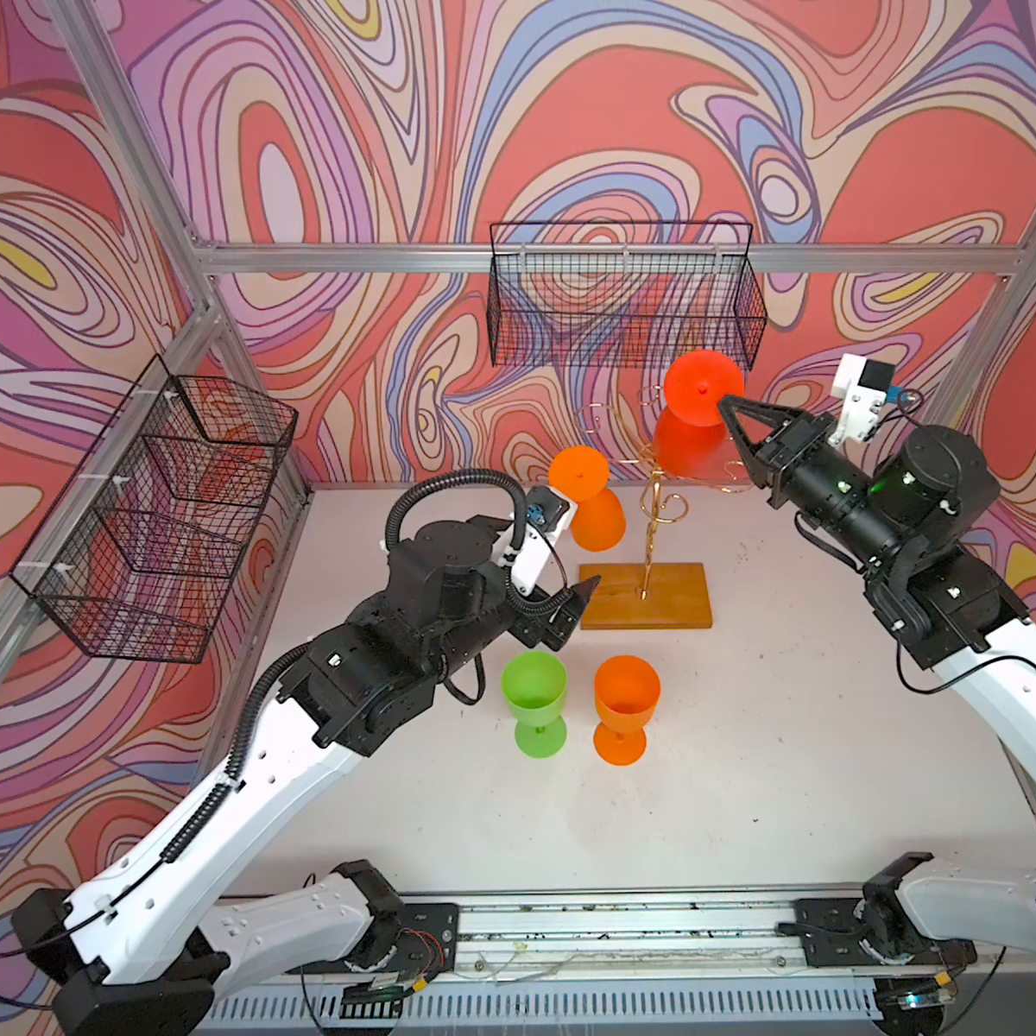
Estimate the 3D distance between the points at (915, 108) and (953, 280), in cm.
27.1
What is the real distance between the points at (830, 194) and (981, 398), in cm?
44.5
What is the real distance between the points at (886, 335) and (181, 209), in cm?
108.1
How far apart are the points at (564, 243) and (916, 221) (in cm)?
51.5
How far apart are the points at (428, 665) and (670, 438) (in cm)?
39.9
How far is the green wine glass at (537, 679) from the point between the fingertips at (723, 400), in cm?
44.0
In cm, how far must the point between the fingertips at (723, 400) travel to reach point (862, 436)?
12.6
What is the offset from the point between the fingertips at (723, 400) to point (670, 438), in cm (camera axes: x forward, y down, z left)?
13.0, 1.4, 3.1
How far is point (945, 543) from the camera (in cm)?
47.6
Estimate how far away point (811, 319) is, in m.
1.040
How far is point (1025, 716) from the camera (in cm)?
43.7
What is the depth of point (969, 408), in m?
1.098
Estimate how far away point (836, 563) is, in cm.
53.2
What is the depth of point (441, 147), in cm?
84.4
